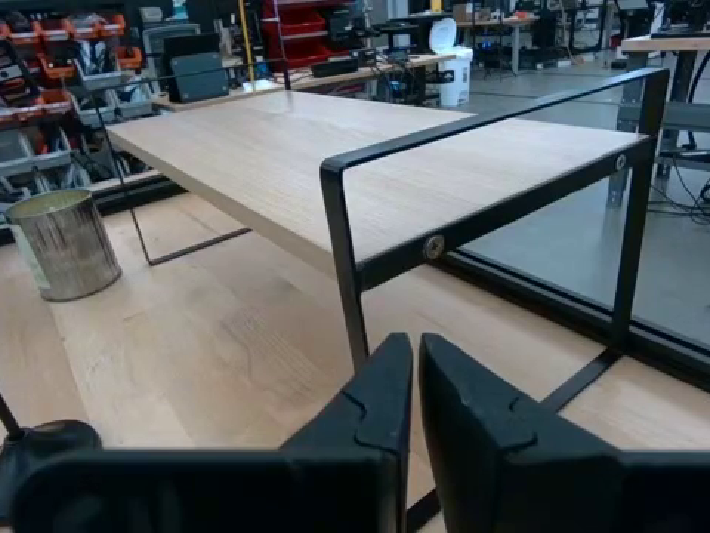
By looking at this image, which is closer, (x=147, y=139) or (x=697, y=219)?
(x=147, y=139)

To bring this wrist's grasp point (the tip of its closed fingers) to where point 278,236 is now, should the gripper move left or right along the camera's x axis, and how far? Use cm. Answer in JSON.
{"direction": "left", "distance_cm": 4.4}

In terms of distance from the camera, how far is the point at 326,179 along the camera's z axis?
0.475ft

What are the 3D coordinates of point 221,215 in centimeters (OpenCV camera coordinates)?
(-17.6, -6.7, 63.3)

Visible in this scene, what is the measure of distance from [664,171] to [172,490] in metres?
3.231

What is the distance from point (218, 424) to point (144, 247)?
0.311m

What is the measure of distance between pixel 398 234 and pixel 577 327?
229 mm

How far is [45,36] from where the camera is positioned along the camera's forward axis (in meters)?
1.911

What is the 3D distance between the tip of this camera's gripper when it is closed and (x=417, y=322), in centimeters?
27.3

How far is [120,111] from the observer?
2.095 meters

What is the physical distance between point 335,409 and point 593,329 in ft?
1.035

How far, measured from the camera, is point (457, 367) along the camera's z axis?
3.34 inches

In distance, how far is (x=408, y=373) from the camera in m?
0.083

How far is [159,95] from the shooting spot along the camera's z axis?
2.254 m

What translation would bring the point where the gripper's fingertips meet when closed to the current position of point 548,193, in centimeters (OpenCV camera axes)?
(7.2, -5.1, 9.9)

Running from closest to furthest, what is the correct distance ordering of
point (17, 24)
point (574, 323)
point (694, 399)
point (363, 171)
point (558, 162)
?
point (558, 162)
point (363, 171)
point (694, 399)
point (574, 323)
point (17, 24)

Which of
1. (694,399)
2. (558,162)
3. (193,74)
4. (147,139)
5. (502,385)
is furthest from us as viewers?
(193,74)

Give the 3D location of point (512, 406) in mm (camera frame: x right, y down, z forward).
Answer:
(23, 20, 69)

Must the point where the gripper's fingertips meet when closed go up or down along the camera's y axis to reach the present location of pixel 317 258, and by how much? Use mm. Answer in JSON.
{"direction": "up", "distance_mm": 22}

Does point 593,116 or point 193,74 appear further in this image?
point 593,116

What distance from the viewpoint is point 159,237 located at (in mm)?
588

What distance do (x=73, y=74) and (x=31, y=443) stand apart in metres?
2.192

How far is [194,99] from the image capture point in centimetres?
223.4

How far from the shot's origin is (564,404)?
0.935 ft

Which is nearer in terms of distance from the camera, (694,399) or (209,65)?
(694,399)

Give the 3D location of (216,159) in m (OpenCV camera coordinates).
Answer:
(-0.089, -0.069, 0.310)

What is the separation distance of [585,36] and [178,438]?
6.752 m
